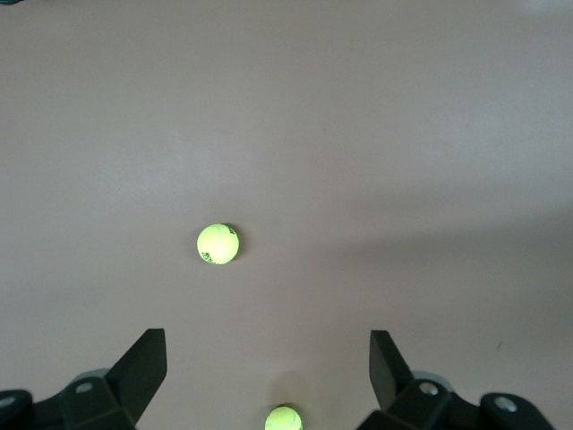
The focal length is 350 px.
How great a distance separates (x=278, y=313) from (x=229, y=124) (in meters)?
0.35

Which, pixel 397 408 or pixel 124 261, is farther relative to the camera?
pixel 124 261

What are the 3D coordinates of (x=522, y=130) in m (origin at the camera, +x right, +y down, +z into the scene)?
(0.402, -0.152, 0.592)

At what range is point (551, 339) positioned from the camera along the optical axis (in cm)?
63.2

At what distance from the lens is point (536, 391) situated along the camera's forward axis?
2.113 ft

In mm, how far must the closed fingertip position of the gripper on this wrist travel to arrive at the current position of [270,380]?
538

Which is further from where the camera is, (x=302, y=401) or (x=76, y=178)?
(x=302, y=401)

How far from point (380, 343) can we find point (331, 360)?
1.802 feet

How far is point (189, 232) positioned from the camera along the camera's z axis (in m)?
0.62

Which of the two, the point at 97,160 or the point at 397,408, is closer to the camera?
the point at 397,408

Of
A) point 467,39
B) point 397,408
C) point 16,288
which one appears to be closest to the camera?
point 397,408

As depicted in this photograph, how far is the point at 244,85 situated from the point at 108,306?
0.47m

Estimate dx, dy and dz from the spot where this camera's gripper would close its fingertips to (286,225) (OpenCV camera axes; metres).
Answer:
(0.005, -0.051, 0.449)

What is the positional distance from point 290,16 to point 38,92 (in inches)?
17.80

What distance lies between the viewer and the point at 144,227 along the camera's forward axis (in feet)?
2.02

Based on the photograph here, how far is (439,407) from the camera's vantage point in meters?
0.10

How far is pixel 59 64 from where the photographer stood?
58.8 centimetres

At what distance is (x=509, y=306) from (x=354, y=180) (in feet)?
1.20

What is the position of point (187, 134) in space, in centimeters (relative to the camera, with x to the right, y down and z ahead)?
(-17.6, -14.5, 59.8)

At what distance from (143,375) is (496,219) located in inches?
25.27

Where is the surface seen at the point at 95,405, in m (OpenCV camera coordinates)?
(-0.055, 0.053, 0.097)

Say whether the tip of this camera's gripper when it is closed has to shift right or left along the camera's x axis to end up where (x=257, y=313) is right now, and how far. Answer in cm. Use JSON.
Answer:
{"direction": "left", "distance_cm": 4.8}

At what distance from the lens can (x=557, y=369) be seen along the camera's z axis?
639mm

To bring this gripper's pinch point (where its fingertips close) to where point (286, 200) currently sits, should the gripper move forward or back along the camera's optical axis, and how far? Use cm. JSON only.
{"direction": "forward", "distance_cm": 44.4}

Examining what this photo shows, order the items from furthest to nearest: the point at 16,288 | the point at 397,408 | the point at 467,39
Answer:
the point at 16,288 → the point at 467,39 → the point at 397,408

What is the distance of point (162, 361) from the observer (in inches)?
5.91

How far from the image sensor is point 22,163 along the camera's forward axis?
0.61 metres
